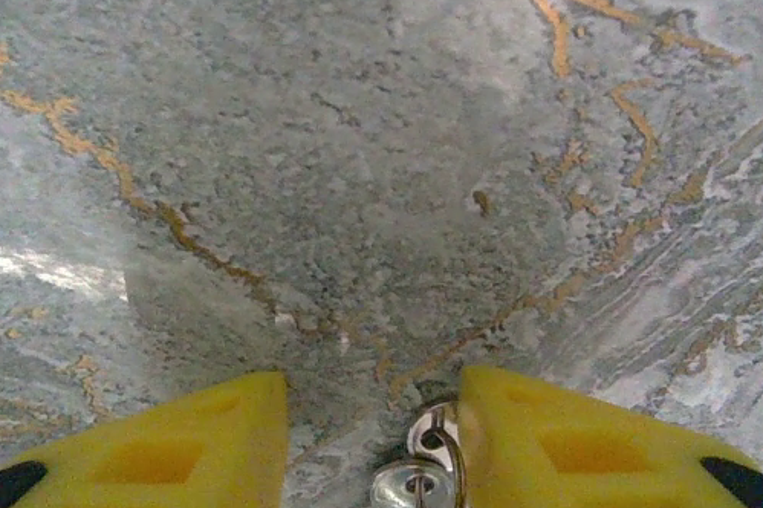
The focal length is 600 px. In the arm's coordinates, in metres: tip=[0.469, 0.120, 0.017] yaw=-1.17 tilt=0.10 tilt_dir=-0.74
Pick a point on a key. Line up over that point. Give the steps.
Key: at (421, 481)
Going straight down, the gripper lands at: (372, 394)
Offset right in the picture ≈ 0.008 m
Offset up in the picture ≈ -0.020 m
Picture right, in the arm's axes = (cos(yaw), sin(yaw)) = (cos(-1.17), sin(-1.17)) = (0.390, -0.921)
Picture up, in the arm's axes = (-sin(yaw), cos(yaw)) = (0.921, 0.390)
Move = offset right × picture right + offset up × picture up = 0.008 × (0.390, -0.921) + (-0.020) × (0.921, 0.390) = (-0.015, -0.015) m
Goal = tip + move = (0.469, 0.120) + (-0.015, -0.015) = (0.454, 0.105) m
Length of the move = √((-0.015)² + (-0.015)²) = 0.021 m
Lined up already (within 0.02 m)? 0.021 ≥ 0.02, so no
